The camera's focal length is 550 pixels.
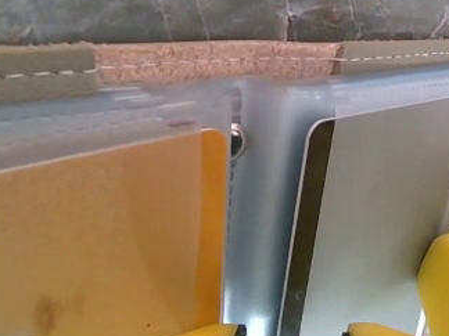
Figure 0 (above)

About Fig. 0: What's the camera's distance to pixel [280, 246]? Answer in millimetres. 92 mm
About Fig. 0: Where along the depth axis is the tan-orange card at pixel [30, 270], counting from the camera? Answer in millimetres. 68 mm
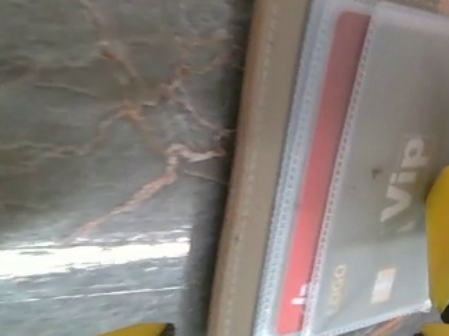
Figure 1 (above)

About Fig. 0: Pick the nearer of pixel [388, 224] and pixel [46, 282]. Pixel [46, 282]
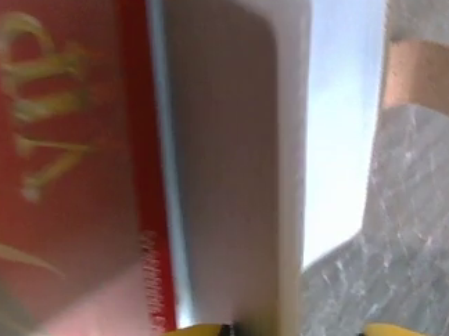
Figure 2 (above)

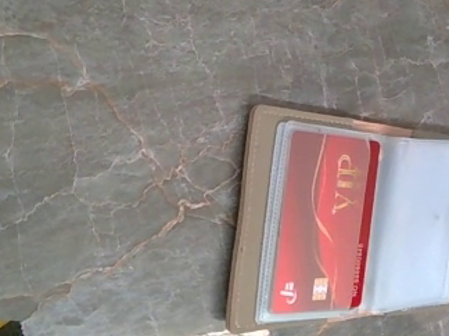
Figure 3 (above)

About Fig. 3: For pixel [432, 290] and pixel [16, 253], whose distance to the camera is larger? Pixel [432, 290]
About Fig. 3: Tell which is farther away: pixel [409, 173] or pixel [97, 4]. Pixel [409, 173]
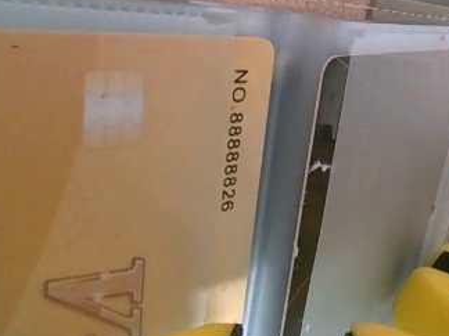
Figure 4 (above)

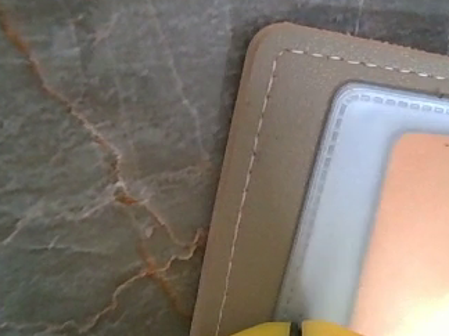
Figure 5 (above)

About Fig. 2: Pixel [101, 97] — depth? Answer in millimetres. 93 mm
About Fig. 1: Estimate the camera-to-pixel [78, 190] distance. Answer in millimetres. 119 mm
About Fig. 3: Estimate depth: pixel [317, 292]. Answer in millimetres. 263 mm
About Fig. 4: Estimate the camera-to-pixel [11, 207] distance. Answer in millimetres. 74 mm
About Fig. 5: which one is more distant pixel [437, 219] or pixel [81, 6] Pixel [437, 219]
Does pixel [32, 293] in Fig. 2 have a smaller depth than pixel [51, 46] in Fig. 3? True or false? True
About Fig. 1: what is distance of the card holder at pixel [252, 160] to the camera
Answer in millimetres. 128 mm
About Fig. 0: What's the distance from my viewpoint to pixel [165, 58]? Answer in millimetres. 78 mm
